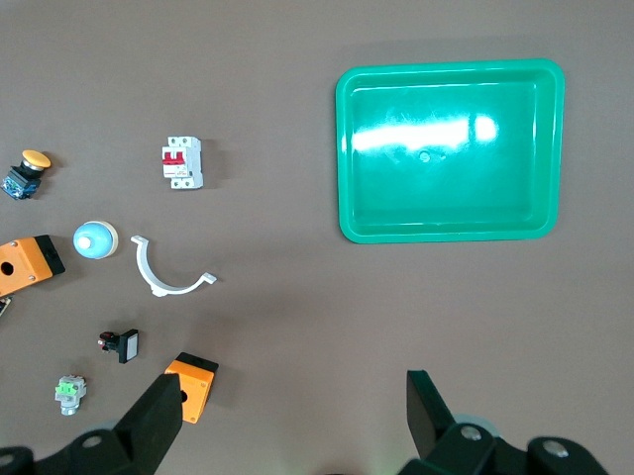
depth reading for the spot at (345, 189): 0.596 metres.
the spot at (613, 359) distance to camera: 0.638 metres.
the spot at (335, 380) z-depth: 0.667 metres.
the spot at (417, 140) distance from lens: 0.597 metres.
